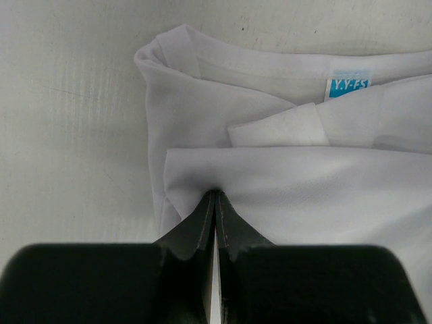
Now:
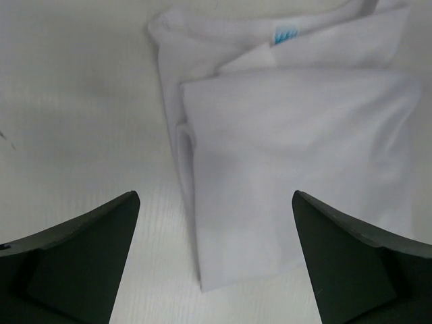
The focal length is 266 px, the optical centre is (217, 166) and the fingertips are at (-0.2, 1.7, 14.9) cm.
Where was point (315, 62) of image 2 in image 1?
[387, 136]
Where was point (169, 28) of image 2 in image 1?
[164, 59]
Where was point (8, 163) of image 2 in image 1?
out of view
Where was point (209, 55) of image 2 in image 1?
[222, 106]
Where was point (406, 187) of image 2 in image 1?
out of view
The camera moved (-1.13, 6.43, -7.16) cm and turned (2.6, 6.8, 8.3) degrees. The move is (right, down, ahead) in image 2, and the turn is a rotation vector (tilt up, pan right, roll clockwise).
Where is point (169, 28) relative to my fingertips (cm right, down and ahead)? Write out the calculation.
In image 1: (164, 59)
Lens distortion: small
Corrected for the turn = (164, 59) rotated by (-2.6, -6.8, -8.3) degrees = (117, 80)
Disparity in x = 117 − 169 = -52 px
Pixels from centre = 117 − 217 = -100 px
Depth = (focal length × move right − pixels from centre × move ahead) ÷ disparity = (266 × (-1.13) − (-100) × (-7.16)) ÷ (-52) = (-300.58 − 716) ÷ (-52) = -1016.58 ÷ (-52) = 19.5 cm
Right of the camera = (x − centre x) × depth ÷ focal length = (169 − 217) × 19.5 ÷ 266 = -3.5 cm
Down from the camera = (y − centre y) × depth ÷ focal length = (28 − 166) × 19.5 ÷ 266 = -10.1 cm
From the fingertips = (right, down, depth) − fingertips = (-3.5, -10.1, 19.5) − (-0.2, 1.7, 14.9) = (-3.3, -11.8, 4.6) cm
Between the fingers? no
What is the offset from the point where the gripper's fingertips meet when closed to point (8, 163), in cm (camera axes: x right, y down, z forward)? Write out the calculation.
In image 1: out of view, so can't triangulate
Depth ≈ 19.0 cm
Right of the camera ≈ -15.2 cm
Down from the camera ≈ -0.2 cm
From the fingertips = (right, down, depth) − fingertips = (-15.2, -0.2, 19.0) − (-0.2, 1.7, 14.9) = (-15.0, -1.9, 4.1) cm
Between the fingers? no
